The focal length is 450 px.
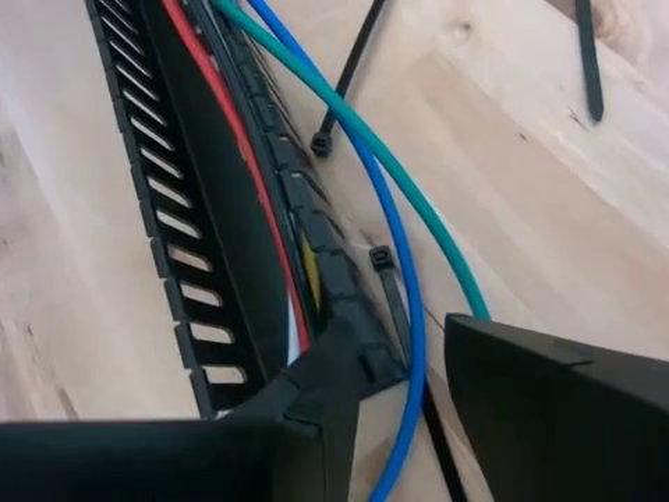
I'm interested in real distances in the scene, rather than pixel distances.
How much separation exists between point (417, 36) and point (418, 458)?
163mm

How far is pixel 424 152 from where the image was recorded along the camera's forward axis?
0.565 feet

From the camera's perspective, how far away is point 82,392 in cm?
18.6

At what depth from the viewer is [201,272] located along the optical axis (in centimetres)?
14.8

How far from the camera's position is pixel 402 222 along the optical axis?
16.7 centimetres

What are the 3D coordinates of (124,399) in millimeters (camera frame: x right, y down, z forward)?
(-82, 58, 180)

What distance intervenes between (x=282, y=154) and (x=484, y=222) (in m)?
0.074

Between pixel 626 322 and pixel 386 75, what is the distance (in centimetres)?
12.9

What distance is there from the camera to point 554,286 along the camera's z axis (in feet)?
0.475

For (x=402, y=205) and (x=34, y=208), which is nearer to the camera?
(x=402, y=205)

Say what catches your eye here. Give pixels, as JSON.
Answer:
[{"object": "blue wire", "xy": [393, 223]}, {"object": "thin black zip tie", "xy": [392, 285]}, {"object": "green wire", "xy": [418, 198]}]

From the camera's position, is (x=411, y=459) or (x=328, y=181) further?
(x=328, y=181)

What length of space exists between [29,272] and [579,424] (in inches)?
9.11

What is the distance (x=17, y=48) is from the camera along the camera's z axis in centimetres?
26.2

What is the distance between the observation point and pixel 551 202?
15.3 centimetres

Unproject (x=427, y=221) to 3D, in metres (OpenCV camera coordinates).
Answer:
(0.032, -0.010, 0.153)

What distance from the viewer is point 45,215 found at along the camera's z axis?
0.220m
